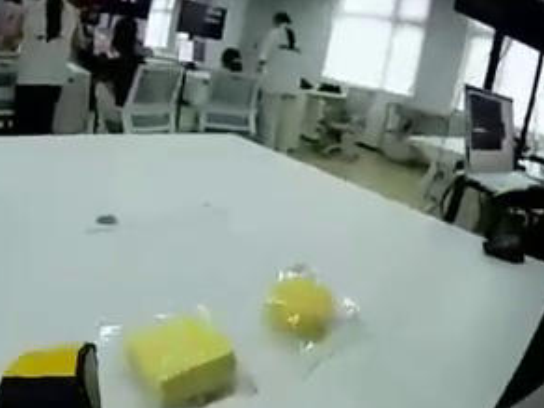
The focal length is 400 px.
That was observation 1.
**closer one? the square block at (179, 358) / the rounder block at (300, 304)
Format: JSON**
{"value": "square block"}

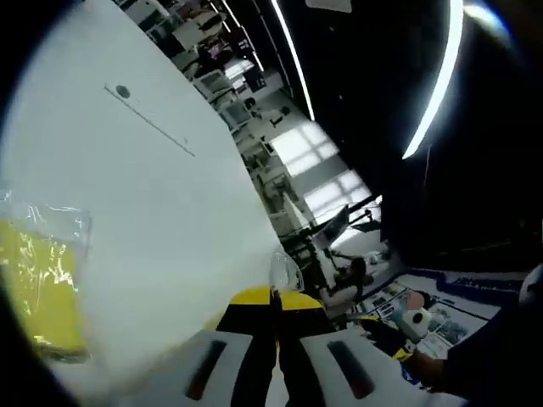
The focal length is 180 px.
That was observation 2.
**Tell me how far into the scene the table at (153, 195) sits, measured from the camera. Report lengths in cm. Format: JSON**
{"value_cm": 21.5}

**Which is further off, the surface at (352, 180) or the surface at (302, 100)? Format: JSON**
{"value": "surface at (302, 100)"}

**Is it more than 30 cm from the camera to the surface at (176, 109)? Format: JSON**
{"value": true}

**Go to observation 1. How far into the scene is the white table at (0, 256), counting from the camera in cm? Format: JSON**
{"value_cm": 45.5}

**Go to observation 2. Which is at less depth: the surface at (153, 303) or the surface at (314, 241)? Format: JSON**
{"value": "surface at (153, 303)"}

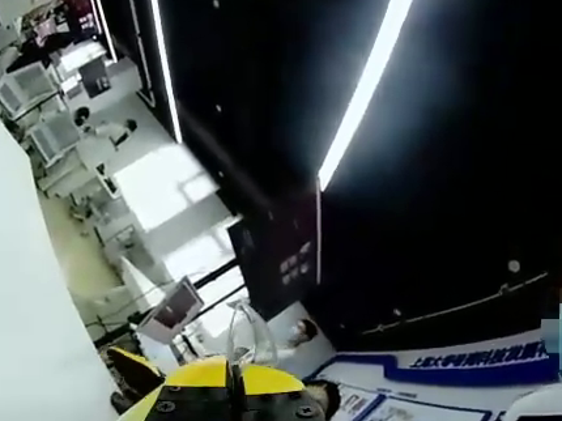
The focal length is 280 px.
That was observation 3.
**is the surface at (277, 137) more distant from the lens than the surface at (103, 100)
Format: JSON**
{"value": false}

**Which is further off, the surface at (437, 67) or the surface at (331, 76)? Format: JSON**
{"value": "surface at (331, 76)"}

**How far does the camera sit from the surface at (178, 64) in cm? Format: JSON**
{"value_cm": 400.0}

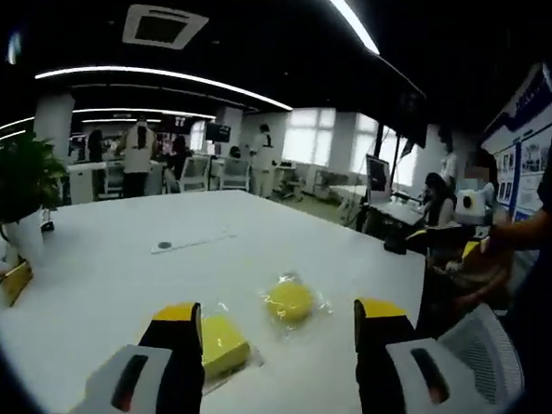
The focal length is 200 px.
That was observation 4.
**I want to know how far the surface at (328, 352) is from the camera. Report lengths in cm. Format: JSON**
{"value_cm": 23.6}

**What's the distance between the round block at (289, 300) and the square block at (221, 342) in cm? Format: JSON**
{"value_cm": 14.5}

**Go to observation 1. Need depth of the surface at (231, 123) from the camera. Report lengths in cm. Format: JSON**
{"value_cm": 339.9}

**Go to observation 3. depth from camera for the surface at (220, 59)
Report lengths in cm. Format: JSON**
{"value_cm": 322.0}

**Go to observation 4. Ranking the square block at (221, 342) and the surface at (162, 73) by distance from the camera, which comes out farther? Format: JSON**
{"value": "surface at (162, 73)"}

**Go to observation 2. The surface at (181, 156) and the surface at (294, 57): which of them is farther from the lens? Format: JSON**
{"value": "surface at (294, 57)"}

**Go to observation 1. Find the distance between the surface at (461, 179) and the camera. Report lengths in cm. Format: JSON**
{"value_cm": 93.7}

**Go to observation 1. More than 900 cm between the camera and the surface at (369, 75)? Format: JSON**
{"value": false}

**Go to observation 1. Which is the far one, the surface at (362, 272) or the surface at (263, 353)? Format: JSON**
{"value": "surface at (362, 272)"}

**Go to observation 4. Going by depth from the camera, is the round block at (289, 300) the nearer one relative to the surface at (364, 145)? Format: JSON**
{"value": true}

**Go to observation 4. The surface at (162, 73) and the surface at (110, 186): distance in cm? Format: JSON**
{"value_cm": 247.5}

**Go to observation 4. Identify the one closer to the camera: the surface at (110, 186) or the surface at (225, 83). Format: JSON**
{"value": "surface at (110, 186)"}

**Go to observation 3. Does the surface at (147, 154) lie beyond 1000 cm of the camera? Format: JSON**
{"value": false}

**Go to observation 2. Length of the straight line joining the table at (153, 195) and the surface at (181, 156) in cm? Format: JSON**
{"value_cm": 16.2}

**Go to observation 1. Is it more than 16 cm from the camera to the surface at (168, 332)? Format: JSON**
{"value": true}

